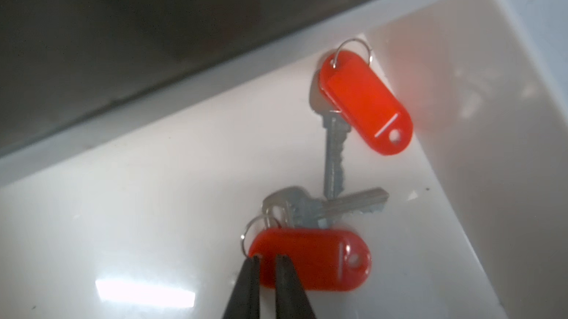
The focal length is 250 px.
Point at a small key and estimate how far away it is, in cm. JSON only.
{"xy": [305, 212], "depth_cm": 11.0}
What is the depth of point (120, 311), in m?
0.104
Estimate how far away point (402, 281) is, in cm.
10.4
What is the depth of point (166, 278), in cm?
10.6
